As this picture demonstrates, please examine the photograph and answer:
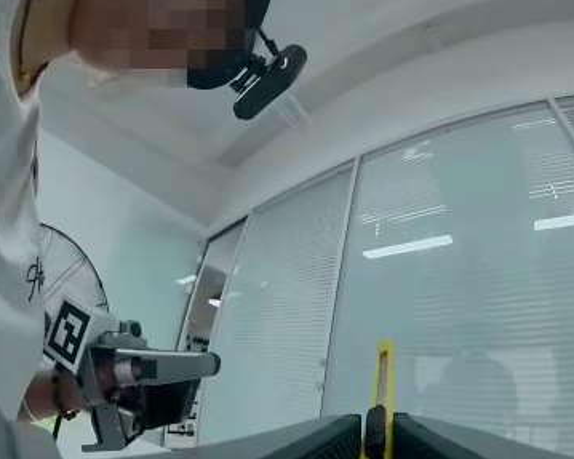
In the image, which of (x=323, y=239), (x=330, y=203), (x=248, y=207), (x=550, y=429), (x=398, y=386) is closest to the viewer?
(x=550, y=429)

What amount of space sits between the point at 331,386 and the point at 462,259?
2.244ft

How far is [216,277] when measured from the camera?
2541 mm

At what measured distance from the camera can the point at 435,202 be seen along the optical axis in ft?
2.895

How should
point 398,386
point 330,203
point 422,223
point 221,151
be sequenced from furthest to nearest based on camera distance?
point 221,151
point 330,203
point 422,223
point 398,386

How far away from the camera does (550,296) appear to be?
15.15 inches

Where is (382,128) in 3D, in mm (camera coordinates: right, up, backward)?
(555, 661, -1457)

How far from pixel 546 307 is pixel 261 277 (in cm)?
144.7

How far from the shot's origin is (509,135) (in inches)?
30.68

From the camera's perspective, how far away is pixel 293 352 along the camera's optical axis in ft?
3.330

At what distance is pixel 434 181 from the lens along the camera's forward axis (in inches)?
37.39

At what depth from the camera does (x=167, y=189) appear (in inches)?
109.82

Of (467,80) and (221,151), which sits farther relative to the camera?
(221,151)

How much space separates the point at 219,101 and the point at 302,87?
92.5cm

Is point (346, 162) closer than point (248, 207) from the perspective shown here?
Yes

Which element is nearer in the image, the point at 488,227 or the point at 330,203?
the point at 488,227

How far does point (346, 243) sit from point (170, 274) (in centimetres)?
198.7

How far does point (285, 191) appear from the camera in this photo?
189.6 centimetres

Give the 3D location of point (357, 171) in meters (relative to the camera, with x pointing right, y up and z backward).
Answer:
(0.385, 0.343, -1.386)

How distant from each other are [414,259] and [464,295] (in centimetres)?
24.5

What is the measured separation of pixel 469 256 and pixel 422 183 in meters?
0.456

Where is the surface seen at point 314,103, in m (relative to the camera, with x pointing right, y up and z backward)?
(0.207, 1.279, -2.469)

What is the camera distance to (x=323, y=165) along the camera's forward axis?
5.553 feet
